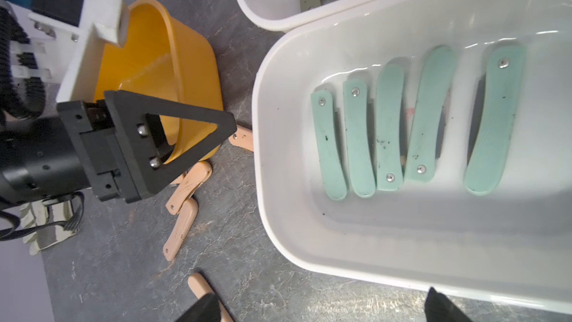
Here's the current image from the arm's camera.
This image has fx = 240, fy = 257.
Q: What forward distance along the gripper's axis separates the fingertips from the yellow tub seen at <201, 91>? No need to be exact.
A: Close to 19 centimetres.
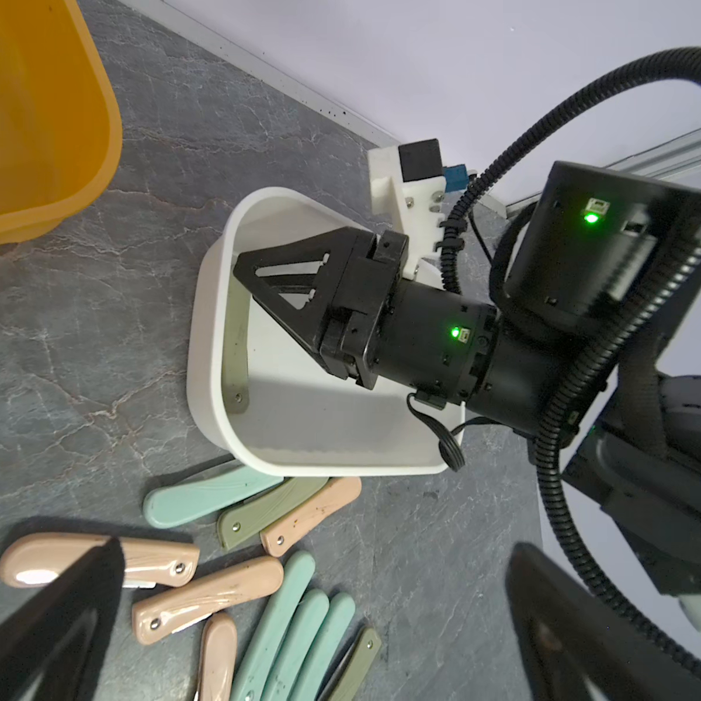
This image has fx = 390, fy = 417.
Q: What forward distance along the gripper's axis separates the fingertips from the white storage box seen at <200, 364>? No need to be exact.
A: Close to 13 centimetres.
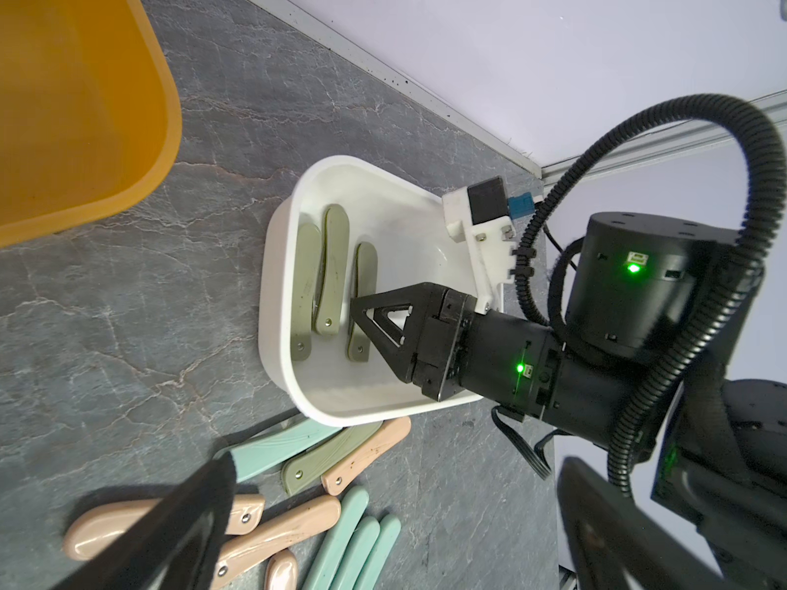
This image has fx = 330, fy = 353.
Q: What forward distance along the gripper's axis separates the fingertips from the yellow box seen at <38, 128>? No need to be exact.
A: Close to 12 centimetres.
